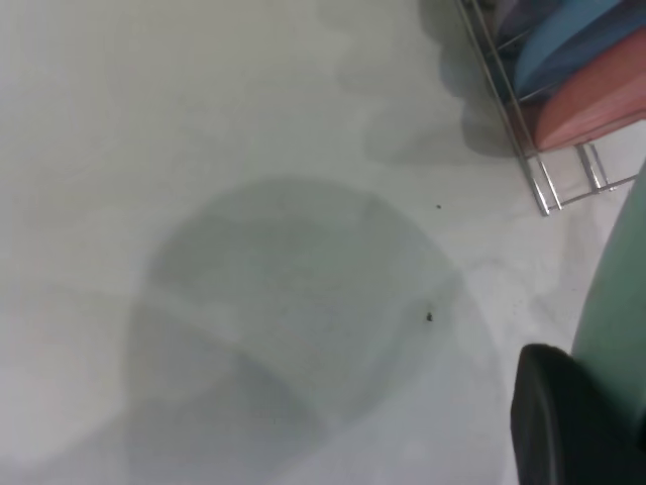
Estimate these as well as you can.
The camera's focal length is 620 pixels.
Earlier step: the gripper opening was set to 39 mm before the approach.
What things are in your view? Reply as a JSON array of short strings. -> ["pale surface", "metal wire rack", "reddish-pink rounded item", "blue rounded items", "green object", "dark gripper part", "shadows", "dark specks"]
From this vantage point, how far off is the pink plate near (596, 96)? Give it in cm. No need to be exact. Say it as you would aloud. -> thirty centimetres
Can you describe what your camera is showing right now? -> I see a pale surface with overlapping shadows and a couple of dark specks, a metal wire rack holding colourful rounded items at the top right, and a green object next to a dark gripper part at the right edge.
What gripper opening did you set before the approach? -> 39 mm
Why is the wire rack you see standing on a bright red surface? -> It isn't; the surface under the rack is pale, a whitish grey.
